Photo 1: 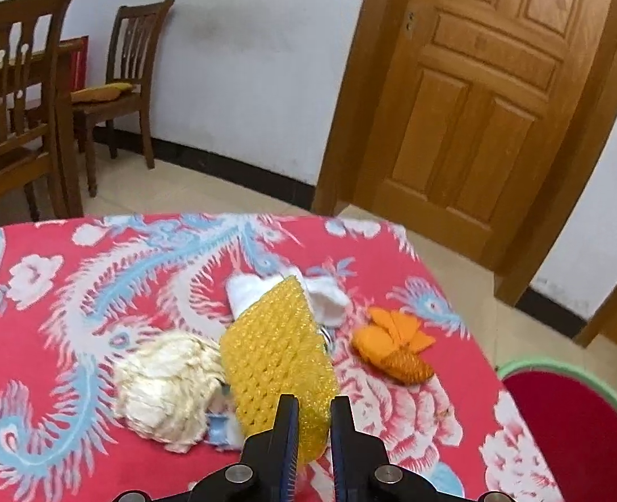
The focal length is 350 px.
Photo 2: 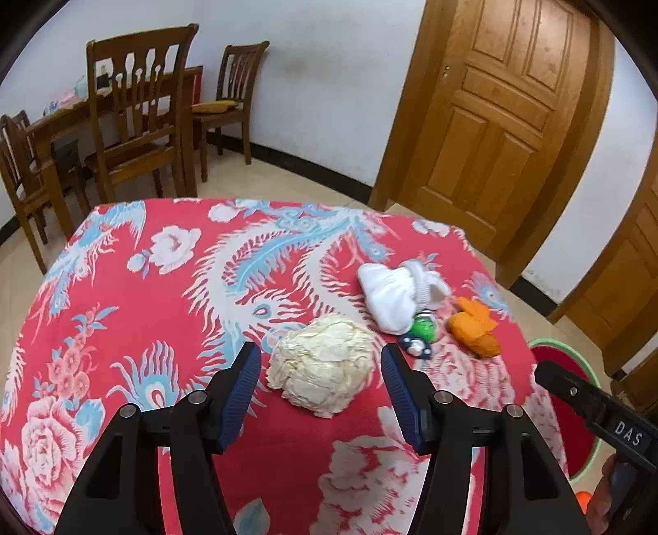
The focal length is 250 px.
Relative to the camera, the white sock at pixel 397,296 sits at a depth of 18.8 cm.
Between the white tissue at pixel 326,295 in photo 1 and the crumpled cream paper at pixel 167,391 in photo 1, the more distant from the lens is the white tissue.
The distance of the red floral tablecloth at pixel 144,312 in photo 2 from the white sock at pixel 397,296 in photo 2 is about 20.7 cm.
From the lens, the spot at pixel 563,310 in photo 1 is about 119.0 cm away.
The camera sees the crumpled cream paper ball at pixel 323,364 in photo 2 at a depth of 13.0 cm.
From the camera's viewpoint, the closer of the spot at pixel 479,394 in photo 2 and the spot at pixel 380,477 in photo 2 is the spot at pixel 380,477 in photo 2.
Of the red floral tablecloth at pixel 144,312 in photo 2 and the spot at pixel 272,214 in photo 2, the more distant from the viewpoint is the spot at pixel 272,214 in photo 2.
